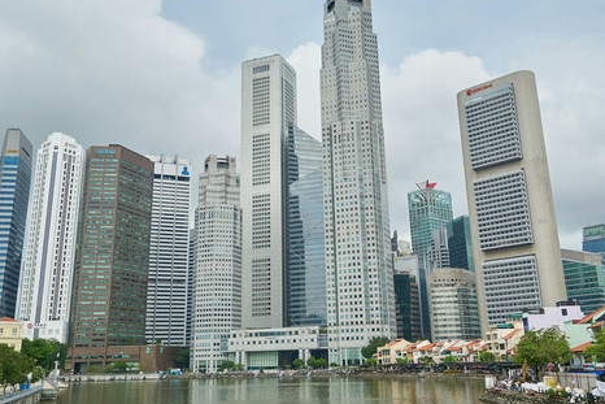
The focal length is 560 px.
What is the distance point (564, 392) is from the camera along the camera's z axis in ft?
225

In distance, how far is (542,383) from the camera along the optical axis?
3102 inches

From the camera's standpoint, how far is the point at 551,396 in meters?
70.4

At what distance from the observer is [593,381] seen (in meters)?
69.4
